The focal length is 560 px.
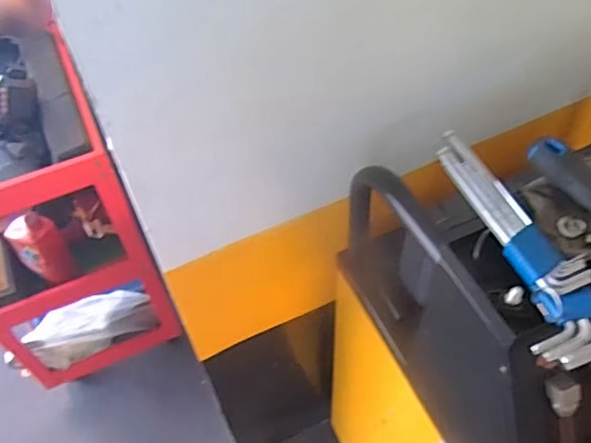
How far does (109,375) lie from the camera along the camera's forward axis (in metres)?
1.407

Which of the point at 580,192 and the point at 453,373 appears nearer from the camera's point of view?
the point at 580,192

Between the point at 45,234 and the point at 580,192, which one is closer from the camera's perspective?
the point at 580,192

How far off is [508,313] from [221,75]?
0.354m

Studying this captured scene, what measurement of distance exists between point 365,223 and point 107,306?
33.77 inches

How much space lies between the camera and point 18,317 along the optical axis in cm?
107.4

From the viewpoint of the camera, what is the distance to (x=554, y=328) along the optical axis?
40.8cm

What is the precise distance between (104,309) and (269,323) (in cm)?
60.5

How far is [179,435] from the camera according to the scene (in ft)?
4.448

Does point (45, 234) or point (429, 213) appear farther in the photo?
point (45, 234)

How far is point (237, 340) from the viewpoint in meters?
0.853

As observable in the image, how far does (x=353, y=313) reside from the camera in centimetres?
83.9

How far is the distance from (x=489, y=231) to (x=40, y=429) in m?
1.366

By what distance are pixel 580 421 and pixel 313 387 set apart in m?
0.880

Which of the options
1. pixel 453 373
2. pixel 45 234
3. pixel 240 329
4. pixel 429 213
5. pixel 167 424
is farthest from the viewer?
pixel 167 424

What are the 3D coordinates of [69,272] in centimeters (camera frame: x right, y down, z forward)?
(-44.6, 10.0, 109.8)

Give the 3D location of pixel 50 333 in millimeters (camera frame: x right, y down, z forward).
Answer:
(-551, 251, 1249)

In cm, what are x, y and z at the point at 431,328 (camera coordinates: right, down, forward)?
(13.1, 10.3, 55.0)

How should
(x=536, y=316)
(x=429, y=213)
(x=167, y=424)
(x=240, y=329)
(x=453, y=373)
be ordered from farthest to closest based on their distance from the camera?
(x=167, y=424) → (x=240, y=329) → (x=429, y=213) → (x=453, y=373) → (x=536, y=316)

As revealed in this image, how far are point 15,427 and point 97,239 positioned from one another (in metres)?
0.637

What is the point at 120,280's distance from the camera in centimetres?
118.6

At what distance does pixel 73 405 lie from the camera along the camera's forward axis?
142.9cm

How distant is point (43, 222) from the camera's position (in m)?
0.996
